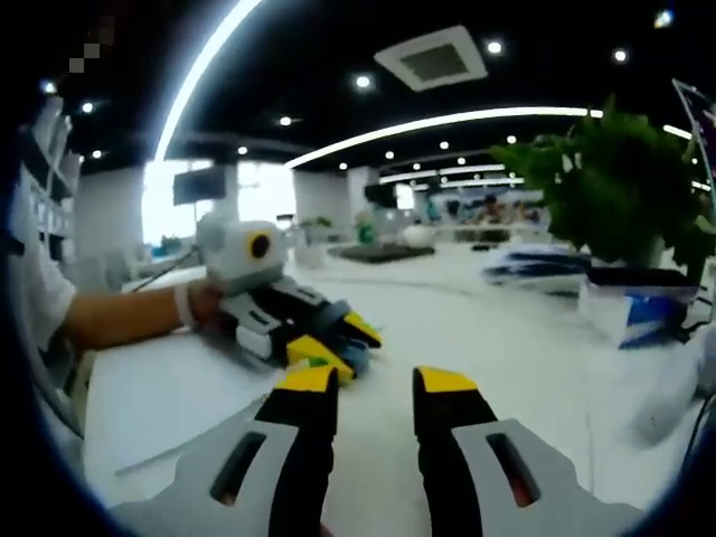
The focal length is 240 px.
far object the counter at (537, 336) vs the point at (263, 129)	the point at (263, 129)
estimated depth of the point at (453, 337)	0.21 meters
estimated 3D distance, the counter at (537, 336) to the point at (217, 124)	4.56 meters
more distant of the point at (223, 342) / the point at (293, 112)	the point at (293, 112)
depth of the point at (217, 124)	2.91 meters
depth of the point at (373, 270)	0.57 meters
the point at (322, 150) observed depth	4.68 meters
